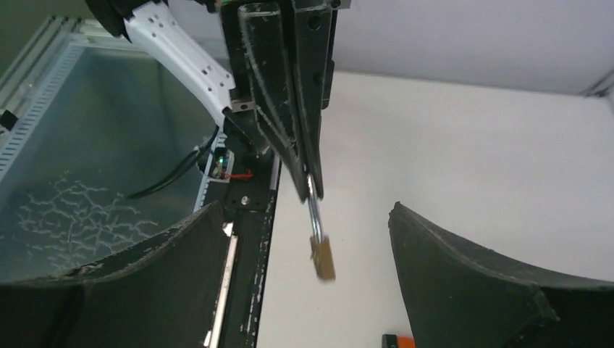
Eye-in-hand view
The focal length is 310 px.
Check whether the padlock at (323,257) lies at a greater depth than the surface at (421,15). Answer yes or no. No
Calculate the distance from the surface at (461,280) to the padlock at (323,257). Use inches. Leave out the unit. 5
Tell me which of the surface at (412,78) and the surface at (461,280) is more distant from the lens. surface at (412,78)
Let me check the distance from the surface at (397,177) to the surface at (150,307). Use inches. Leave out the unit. 21
